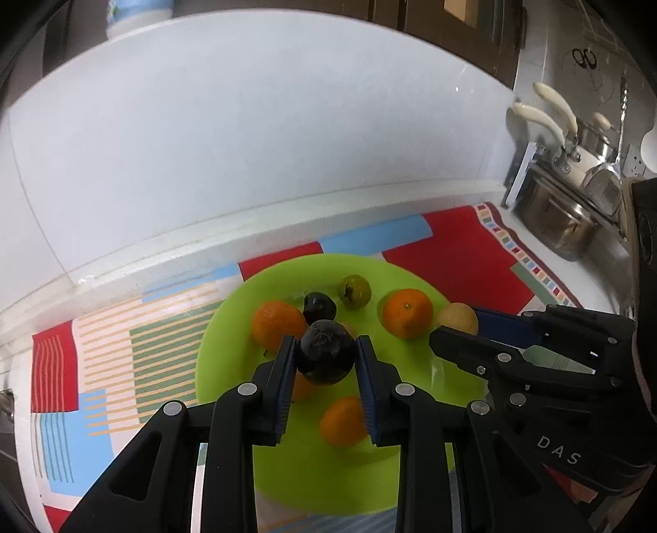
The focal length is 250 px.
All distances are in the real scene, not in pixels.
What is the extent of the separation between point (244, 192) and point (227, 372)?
0.503 ft

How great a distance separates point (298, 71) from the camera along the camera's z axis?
0.496ft

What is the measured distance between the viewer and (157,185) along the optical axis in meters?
0.164

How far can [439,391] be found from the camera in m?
0.164

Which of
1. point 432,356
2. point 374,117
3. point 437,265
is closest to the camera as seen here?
point 432,356

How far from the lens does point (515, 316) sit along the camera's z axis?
0.114m

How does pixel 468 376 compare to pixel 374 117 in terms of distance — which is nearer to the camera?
pixel 468 376

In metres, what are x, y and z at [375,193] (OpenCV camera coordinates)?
(0.059, -0.099, 0.280)

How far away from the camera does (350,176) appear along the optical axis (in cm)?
25.3

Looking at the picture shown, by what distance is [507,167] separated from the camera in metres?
0.381

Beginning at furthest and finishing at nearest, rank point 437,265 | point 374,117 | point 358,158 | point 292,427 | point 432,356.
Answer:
point 437,265 > point 358,158 > point 374,117 > point 432,356 > point 292,427

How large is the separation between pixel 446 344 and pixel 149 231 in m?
0.246

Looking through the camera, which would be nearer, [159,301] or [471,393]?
[471,393]

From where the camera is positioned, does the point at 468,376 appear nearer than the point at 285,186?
Yes

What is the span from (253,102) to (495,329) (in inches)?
9.15

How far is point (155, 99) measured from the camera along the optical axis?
0.116 m

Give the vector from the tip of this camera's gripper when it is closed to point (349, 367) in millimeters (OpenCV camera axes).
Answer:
(11, 4, -25)

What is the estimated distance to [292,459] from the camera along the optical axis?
12.8 centimetres

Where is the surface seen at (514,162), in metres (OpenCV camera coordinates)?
(0.402, -0.247, 0.380)

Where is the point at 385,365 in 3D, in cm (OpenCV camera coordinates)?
(2.3, 3.4, 9.2)

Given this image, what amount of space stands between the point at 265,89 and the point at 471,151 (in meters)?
0.316

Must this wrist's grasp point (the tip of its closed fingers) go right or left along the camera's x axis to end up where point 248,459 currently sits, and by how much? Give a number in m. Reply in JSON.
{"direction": "left", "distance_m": 0.021}

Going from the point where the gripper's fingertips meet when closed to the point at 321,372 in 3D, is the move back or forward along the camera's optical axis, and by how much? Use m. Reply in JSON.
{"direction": "back", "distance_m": 0.031}

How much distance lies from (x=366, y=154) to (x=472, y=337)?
211 millimetres

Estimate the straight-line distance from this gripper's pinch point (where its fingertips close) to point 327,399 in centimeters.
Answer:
6.2

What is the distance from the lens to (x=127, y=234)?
0.571ft

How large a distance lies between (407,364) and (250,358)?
123mm
